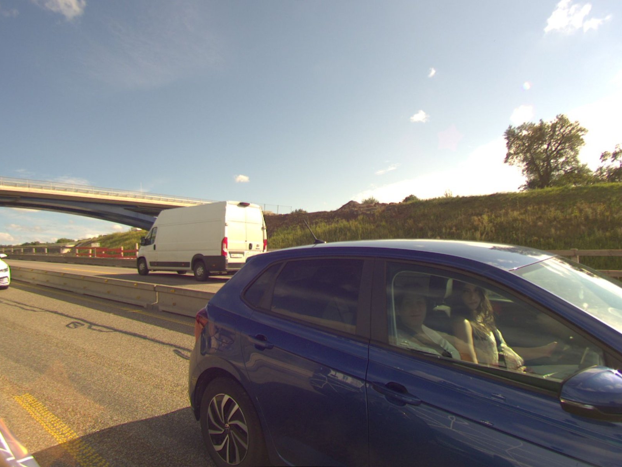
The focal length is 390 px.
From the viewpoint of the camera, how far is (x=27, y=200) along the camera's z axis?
46901 mm

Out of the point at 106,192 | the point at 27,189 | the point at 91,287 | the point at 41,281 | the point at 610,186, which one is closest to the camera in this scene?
the point at 91,287

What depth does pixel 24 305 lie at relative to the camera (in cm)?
888

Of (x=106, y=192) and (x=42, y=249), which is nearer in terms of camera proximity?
(x=42, y=249)

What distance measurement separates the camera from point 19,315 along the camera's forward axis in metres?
7.67

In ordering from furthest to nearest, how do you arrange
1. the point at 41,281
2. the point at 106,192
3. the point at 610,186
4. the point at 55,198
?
the point at 106,192 > the point at 55,198 > the point at 610,186 > the point at 41,281

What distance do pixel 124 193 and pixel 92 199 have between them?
458cm

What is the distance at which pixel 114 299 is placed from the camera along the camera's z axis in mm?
8955

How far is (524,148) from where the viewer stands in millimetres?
58036

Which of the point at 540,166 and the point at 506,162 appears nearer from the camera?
the point at 540,166

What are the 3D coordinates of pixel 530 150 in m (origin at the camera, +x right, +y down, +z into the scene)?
(32.23, -11.90, 57.73)

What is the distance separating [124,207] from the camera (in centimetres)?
5673

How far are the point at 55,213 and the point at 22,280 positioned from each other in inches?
1944

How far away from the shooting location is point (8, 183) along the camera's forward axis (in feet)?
143

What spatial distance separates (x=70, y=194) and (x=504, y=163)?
214 feet

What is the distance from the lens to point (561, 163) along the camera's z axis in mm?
62066

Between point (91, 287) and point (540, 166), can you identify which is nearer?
point (91, 287)

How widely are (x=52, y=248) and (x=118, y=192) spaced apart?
2134cm

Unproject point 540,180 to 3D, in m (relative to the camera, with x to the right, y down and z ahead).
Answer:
(35.39, -7.92, 60.66)

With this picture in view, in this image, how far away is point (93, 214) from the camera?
5791 centimetres

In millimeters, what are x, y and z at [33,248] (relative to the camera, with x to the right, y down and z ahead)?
(-27374, 1480, 37544)

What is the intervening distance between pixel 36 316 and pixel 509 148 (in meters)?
70.2

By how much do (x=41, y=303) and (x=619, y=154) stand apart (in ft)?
190
